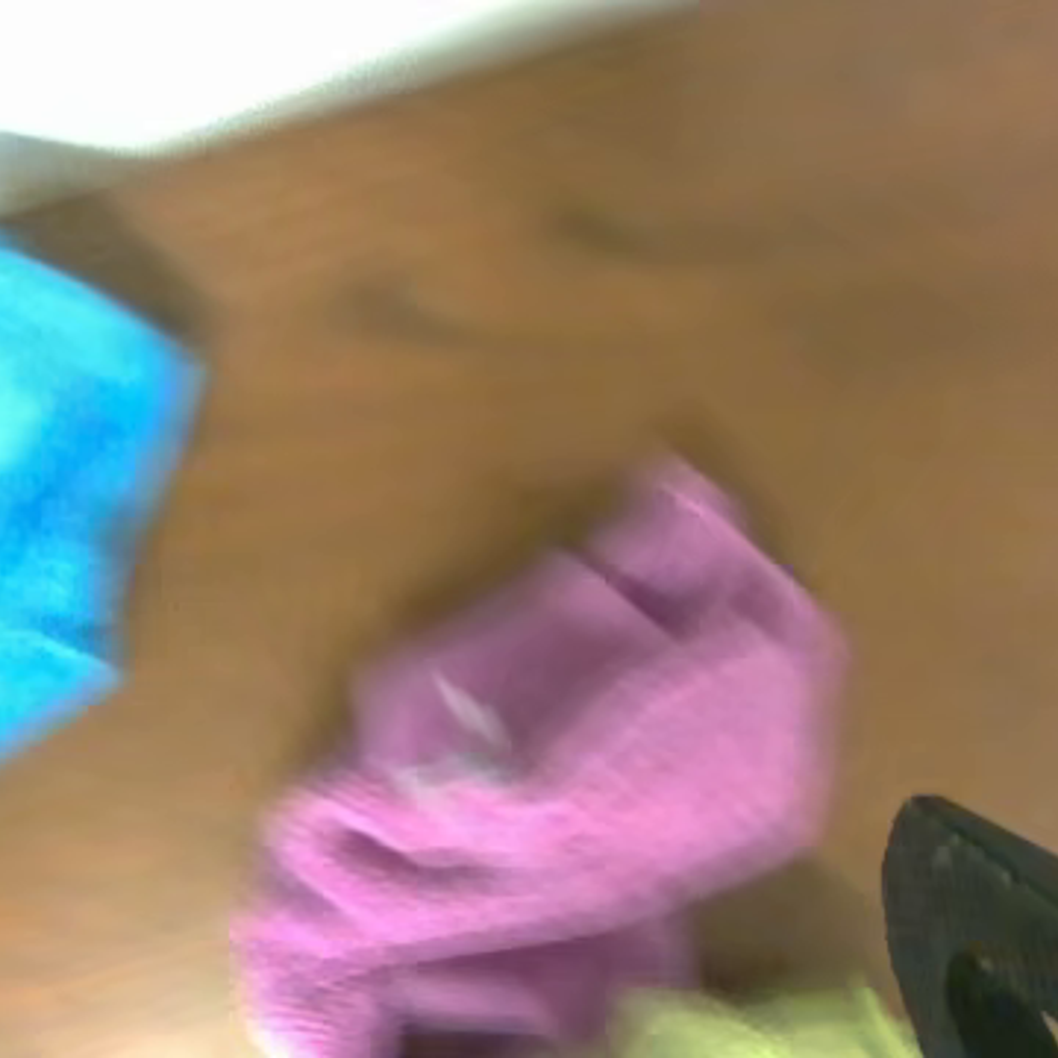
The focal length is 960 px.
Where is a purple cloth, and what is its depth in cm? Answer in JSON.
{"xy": [577, 780], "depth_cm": 24.1}
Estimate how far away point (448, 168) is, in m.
0.34
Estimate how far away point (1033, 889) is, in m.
0.07
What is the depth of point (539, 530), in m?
0.32
